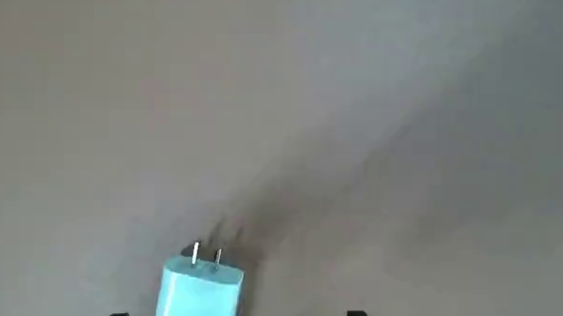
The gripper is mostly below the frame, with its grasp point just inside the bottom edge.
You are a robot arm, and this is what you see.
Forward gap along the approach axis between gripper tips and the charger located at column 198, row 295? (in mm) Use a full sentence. Ignoring sideways offset, the charger located at column 198, row 295 is ahead of the fingertips along the gripper's axis by 33mm.
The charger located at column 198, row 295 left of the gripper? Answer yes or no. Yes.
